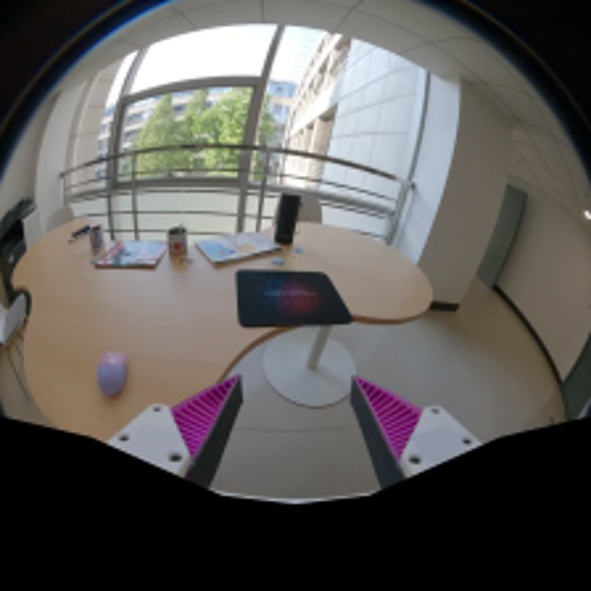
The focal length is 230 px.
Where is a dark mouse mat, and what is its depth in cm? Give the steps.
Pixel: (294, 296)
Edge pixels: (238, 298), (339, 298)
Size in the image = 339 - 238 = 101 px
True size ~ 28.6 cm
Distance from the camera = focal length * true size / size in the image = 230 * 28.6 / 101 = 65.1 cm
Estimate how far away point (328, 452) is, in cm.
92.8
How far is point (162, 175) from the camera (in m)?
1.676
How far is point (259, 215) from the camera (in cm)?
194.5
